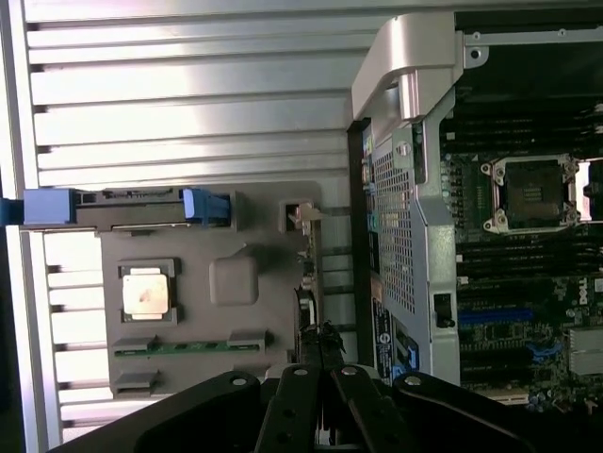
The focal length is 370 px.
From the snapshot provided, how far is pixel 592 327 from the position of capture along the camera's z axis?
0.365 meters

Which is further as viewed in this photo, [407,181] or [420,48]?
[407,181]

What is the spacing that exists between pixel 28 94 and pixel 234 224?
248 millimetres

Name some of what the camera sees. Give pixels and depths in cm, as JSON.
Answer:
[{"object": "gpu", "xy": [306, 283], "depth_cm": 30.5}]

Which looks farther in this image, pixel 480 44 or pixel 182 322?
pixel 182 322

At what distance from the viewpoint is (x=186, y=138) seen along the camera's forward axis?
368 mm

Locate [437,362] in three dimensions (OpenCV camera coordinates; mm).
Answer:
(78, 75, 211)

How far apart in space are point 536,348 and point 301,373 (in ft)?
1.171

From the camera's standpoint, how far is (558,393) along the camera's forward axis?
37.1 centimetres

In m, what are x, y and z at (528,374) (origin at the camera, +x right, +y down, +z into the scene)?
(0.228, 0.143, 0.367)

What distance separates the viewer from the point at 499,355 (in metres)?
0.366

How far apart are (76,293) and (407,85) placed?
1.178 feet

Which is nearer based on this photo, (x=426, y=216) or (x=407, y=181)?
(x=426, y=216)

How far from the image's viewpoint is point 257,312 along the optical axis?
1.219 ft

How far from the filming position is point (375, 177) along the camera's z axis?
0.317 m

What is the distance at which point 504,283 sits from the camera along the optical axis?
363 millimetres

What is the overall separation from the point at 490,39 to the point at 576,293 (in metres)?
0.289

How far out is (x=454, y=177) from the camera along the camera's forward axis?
358 mm
